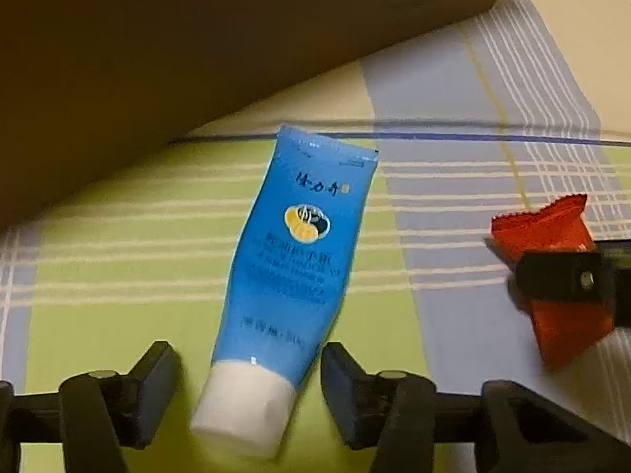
If a tool must reach the blue tube at (295, 243) from the side not facing the red snack packet at (539, 225), is that right or left, from the camera's view?
left
Of the red snack packet at (539, 225) or the blue tube at (295, 243), which one would someone be wrong to call the one on the left in this photo?
the red snack packet
